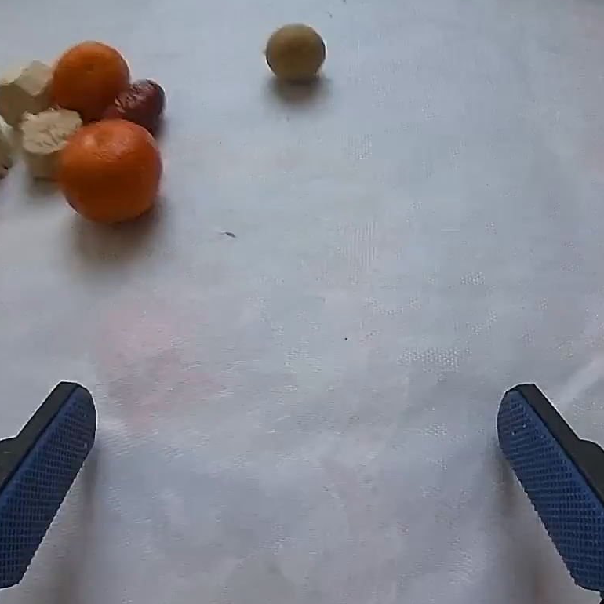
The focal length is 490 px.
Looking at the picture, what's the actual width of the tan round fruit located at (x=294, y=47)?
Around 23 mm across.
